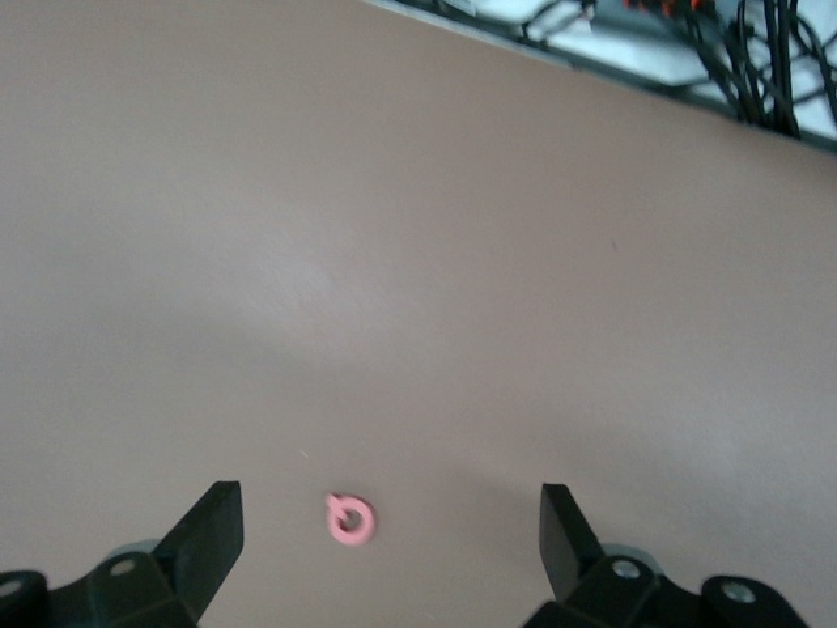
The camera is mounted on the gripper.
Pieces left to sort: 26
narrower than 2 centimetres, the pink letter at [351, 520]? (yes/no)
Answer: no
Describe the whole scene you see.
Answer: A plain, beige-grey surface fills most of the view, with one small pink ring-like piece lying near the bottom. Two black gripper fingers reach in from the lower left and lower right. In the top right corner, past the edge of the surface, there is a tangle of black cables with some orange-red parts.
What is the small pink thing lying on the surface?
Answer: It is a small pink ring-shaped piece with a short tail, a bit like a letter Q.
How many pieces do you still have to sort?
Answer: I have 26 pieces left to sort.
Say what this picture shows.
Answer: The picture shows a small pink ring-shaped piece on a plain beige-grey surface between two black gripper fingers, with dark cables in the top right corner.
